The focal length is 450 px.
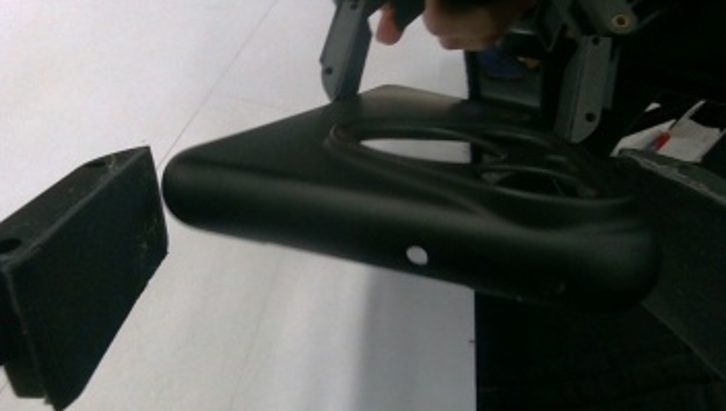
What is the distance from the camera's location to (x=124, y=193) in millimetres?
76

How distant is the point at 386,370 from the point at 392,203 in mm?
174

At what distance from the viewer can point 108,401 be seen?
0.608ft

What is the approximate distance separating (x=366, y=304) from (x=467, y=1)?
15.7 cm

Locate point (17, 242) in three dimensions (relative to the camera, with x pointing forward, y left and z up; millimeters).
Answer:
(57, 45, -5)

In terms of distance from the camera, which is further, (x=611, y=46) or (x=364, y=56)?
(x=364, y=56)

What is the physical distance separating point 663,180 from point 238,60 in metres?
0.356

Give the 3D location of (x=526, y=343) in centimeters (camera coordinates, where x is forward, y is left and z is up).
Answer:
(24.0, -8.7, -7.4)

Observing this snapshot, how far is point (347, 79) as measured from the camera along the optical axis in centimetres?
16.5

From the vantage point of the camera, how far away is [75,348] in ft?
0.213

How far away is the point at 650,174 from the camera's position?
0.079 meters

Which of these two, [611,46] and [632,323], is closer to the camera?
[611,46]

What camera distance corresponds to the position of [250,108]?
33.5cm

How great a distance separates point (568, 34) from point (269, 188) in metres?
0.142

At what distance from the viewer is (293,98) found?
0.352 metres

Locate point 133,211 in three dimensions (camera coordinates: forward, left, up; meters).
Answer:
(0.079, 0.041, -0.001)

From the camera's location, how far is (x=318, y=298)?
23.8cm

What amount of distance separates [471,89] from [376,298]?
253 mm

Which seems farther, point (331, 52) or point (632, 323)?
point (632, 323)

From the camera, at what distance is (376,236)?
0.062 meters

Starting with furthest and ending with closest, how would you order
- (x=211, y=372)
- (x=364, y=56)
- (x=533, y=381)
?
(x=533, y=381) > (x=211, y=372) > (x=364, y=56)

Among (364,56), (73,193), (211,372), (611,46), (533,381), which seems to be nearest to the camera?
(73,193)

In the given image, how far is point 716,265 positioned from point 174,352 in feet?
0.670
